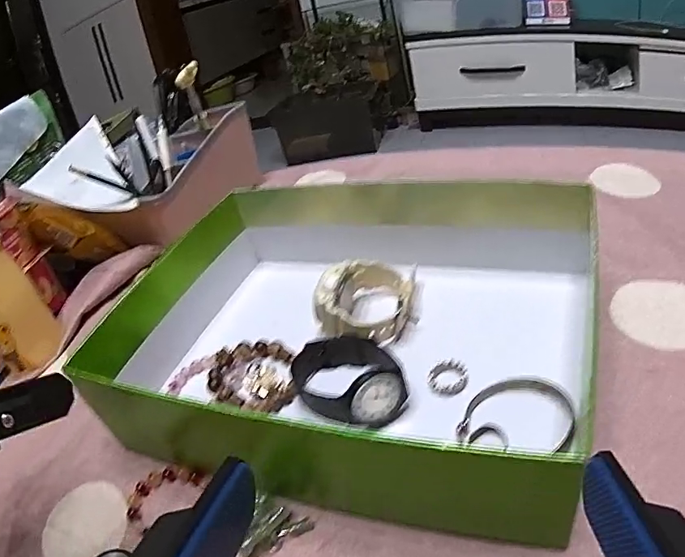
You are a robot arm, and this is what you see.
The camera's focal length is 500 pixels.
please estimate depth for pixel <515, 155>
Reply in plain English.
Relative to the camera, pixel <515, 155> sits at a depth of 495mm.

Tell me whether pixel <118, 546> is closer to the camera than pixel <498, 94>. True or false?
true

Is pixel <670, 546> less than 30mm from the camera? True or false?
false

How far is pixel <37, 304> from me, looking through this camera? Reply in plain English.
Looking through the camera, pixel <37, 304> is about 406mm away.

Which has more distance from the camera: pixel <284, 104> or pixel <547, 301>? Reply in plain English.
In this photo, of pixel <547, 301> and pixel <284, 104>, the more distant one is pixel <284, 104>.

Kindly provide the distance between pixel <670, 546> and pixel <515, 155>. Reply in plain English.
The Euclidean distance from pixel <670, 546> to pixel <515, 155> measures 482mm.

